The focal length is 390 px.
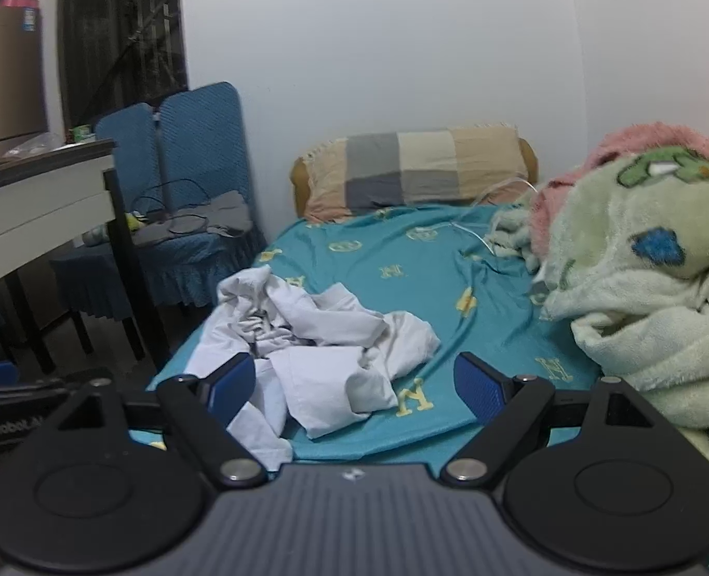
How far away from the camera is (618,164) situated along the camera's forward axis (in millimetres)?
421

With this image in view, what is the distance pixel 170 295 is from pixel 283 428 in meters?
1.001

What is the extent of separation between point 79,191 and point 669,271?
103.4cm

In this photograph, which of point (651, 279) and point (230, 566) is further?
point (651, 279)

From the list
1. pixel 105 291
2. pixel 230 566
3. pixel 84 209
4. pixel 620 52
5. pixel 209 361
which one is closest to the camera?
pixel 230 566

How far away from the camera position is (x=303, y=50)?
122.7cm

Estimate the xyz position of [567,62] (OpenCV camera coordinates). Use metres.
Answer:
(0.803, -0.831, 1.099)

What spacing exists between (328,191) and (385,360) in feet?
2.698

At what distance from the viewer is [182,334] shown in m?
1.419

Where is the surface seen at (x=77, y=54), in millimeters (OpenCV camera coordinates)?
(-1485, -1215, 1369)

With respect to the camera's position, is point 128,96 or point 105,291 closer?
point 105,291

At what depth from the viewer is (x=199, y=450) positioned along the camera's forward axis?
0.062m

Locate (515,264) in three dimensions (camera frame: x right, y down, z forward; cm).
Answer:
(33.6, -4.6, 75.8)

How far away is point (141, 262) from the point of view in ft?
3.700

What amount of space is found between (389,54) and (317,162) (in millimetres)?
486

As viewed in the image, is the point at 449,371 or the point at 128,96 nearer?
the point at 449,371

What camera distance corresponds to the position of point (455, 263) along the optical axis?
72.7cm

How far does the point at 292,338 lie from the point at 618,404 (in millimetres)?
425

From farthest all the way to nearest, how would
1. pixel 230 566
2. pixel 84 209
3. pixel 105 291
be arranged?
pixel 105 291, pixel 84 209, pixel 230 566

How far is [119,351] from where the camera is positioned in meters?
1.323

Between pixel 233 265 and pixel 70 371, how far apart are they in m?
0.848

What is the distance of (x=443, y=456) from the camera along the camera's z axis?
333 mm

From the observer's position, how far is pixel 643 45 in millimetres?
690
